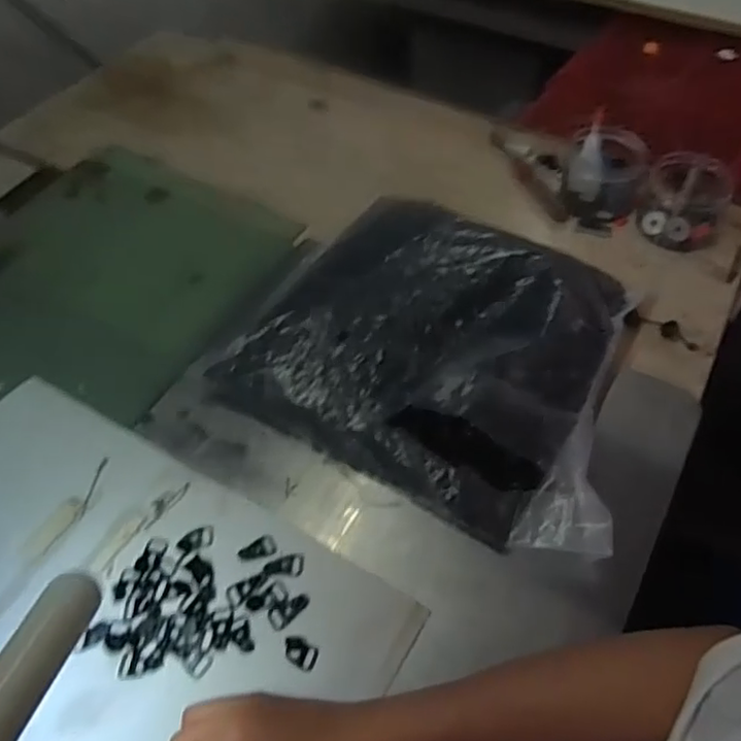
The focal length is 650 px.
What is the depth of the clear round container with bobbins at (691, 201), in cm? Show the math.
Endpoints: (700, 154), (668, 249)
Actual size ≈ 10.6 cm
Size in pixels = √((700 - 668)² + (249 - 154)²) = 100 px
Depth = focal length × actual size / size in pixels = 650 × 10.6 / 100 = 68.9 cm
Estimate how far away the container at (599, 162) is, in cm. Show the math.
Endpoints: (622, 129), (583, 228)
Actual size ≈ 11.5 cm
Size in pixels = √((622 - 583)² + (228 - 129)²) = 106 px
Depth = focal length × actual size / size in pixels = 650 × 11.5 / 106 = 70.5 cm
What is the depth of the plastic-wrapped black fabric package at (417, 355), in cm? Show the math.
Endpoints: (225, 351), (609, 554)
Actual size ≈ 36.8 cm
Size in pixels = √((609 - 225)² + (554 - 351)²) = 434 px
Depth = focal length × actual size / size in pixels = 650 × 36.8 / 434 = 55.1 cm
